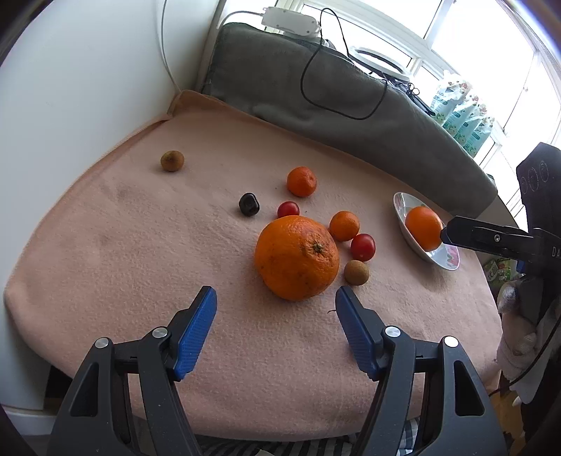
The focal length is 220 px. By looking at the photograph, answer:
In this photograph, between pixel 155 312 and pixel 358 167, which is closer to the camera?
pixel 155 312

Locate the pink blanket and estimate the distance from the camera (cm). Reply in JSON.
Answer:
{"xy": [140, 246], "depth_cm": 16.2}

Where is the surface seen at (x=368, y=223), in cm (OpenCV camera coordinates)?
(13.9, -1.4, 30.6)

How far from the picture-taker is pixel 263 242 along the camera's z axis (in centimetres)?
17.1

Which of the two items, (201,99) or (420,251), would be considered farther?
(201,99)

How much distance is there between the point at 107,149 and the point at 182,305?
23.4cm

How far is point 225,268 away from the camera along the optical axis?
0.180 meters

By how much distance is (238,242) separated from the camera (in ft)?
0.667

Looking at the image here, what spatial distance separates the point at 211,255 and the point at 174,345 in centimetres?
12.1

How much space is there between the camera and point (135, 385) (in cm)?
9.4

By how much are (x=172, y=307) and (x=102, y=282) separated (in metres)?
0.064

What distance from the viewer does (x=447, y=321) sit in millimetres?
221

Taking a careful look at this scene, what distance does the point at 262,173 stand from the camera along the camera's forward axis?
294mm

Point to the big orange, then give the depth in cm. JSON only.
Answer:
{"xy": [297, 257], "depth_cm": 15.7}

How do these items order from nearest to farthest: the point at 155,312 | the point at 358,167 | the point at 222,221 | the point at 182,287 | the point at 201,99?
the point at 155,312, the point at 182,287, the point at 222,221, the point at 201,99, the point at 358,167

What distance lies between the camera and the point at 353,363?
0.155 metres

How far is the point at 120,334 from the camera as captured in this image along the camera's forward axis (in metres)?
0.111

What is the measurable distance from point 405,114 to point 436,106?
30.4cm

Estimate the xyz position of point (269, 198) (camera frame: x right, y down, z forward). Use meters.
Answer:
(-0.008, -0.043, 0.265)
